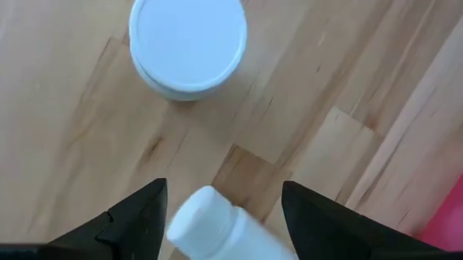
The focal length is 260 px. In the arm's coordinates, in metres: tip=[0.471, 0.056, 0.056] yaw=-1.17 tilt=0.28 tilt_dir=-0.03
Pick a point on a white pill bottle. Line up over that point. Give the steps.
White pill bottle: at (227, 239)
Spot straight below the gripper: (212, 173)
Error right in the image ≈ 0.003 m
Error up in the image ≈ -0.027 m
Image right, in the arm's axes = (cos(yaw), sin(yaw)) = (cos(-1.17), sin(-1.17)) = (0.390, -0.921)
Image up, in the arm's axes = (-sin(yaw), cos(yaw)) = (0.921, 0.390)
Move = error right × image right + error up × image up = 0.003 × (0.390, -0.921) + (-0.027) × (0.921, 0.390) = (-0.024, -0.013) m
Goal = tip + move = (0.471, 0.056) + (-0.024, -0.013) = (0.447, 0.043) m
Distance to move = √((-0.024)² + (-0.013)²) = 0.027 m
Lined up before moving (within 0.02 m)? 0.027 ≥ 0.02, so no
